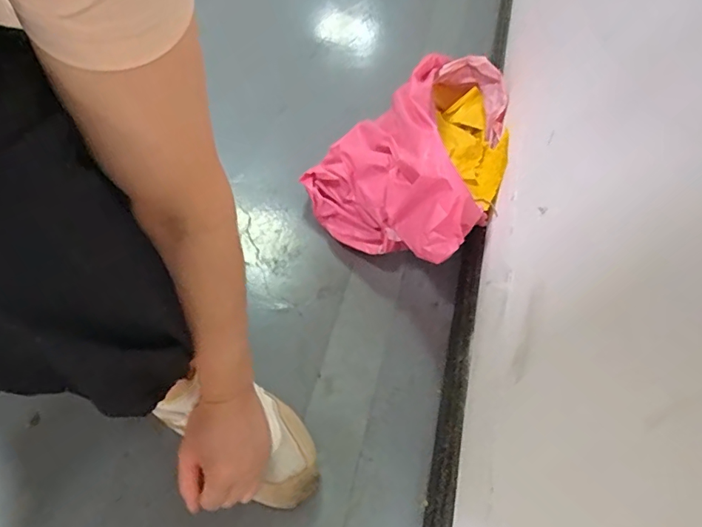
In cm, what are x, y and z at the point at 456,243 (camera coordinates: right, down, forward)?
(12.6, -2.3, 57.6)

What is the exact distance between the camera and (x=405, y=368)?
0.63m

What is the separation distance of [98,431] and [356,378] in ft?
1.01

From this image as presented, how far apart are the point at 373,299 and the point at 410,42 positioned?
4.417ft

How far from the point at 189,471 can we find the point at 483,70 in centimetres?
72.4

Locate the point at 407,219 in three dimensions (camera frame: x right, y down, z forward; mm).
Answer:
(71, -55, 610)

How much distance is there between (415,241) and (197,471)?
34.5cm

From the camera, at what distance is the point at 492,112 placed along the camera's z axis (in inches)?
31.27

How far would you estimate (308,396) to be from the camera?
603 mm

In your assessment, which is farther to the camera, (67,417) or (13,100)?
(67,417)

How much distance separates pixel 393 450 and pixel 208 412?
0.22 metres

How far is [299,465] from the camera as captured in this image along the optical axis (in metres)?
0.51

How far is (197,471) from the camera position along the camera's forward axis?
458 mm

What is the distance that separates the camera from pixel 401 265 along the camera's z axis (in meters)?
0.74

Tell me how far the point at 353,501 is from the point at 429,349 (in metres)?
0.21

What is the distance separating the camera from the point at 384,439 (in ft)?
1.88

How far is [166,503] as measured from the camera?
1.725 feet

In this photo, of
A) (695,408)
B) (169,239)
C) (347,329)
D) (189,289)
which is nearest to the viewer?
(695,408)

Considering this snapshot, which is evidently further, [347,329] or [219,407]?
[347,329]

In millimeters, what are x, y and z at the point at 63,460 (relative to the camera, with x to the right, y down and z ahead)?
(-319, 219, 540)

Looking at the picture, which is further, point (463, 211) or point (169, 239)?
point (463, 211)

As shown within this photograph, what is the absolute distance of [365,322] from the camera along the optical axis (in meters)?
0.67

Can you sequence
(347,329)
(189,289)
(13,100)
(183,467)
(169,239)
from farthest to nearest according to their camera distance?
(347,329) → (183,467) → (189,289) → (169,239) → (13,100)
